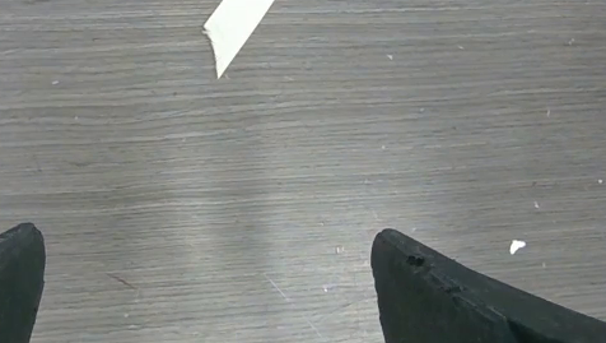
> Quick check: how far is the surface at (307,246) from the surface at (453,225)?
9 cm
> What is the depth value of the surface at (99,277)?
27 cm
> Could you estimate how far the surface at (66,160) is from the camera?
27 cm
> dist the surface at (66,160) to the surface at (355,171)?
16 cm
